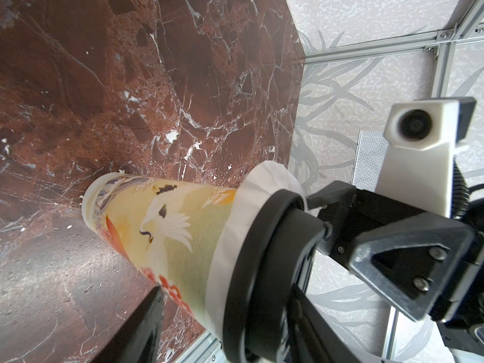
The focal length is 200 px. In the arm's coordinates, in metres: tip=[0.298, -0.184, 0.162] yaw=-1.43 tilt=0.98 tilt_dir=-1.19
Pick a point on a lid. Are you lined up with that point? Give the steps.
Lid: pixel (270, 251)
Spot straight below the gripper: (120, 240)
Error right in the picture ~ 0.006 m
Error up in the picture ~ 0.027 m (measured parallel to the ground, though from here the point appears below the landing spot)
Picture right, in the arm's axes = (cos(yaw), sin(yaw)) = (cos(-1.43), sin(-1.43)) = (0.140, -0.990)
Picture up, in the arm's axes = (-sin(yaw), cos(yaw)) = (0.990, 0.140)
Move = error right * picture right + error up * picture up = 0.006 * (0.140, -0.990) + 0.027 * (0.990, 0.140) = (0.028, -0.002) m
New position = tip + move = (0.298, -0.184) + (0.028, -0.002) = (0.326, -0.186) m
Length of the move = sqrt(0.028**2 + (-0.002)**2) = 0.028 m
Lined up (within 0.02 m)? 0.028 >= 0.02, so no
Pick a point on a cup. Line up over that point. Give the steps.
Cup: pixel (169, 226)
Spot straight below the gripper: (120, 240)
Error right in the picture ~ 0.001 m
Error up in the picture ~ 0.025 m
Picture right, in the arm's axes = (cos(yaw), sin(yaw)) = (cos(-1.43), sin(-1.43)) = (0.140, -0.990)
Picture up, in the arm's axes = (-sin(yaw), cos(yaw)) = (0.990, 0.140)
Move = error right * picture right + error up * picture up = 0.001 * (0.140, -0.990) + 0.025 * (0.990, 0.140) = (0.025, 0.003) m
New position = tip + move = (0.298, -0.184) + (0.025, 0.003) = (0.323, -0.181) m
Length of the move = sqrt(0.025**2 + 0.003**2) = 0.025 m
Lined up already (within 0.02 m)? 0.025 >= 0.02, so no
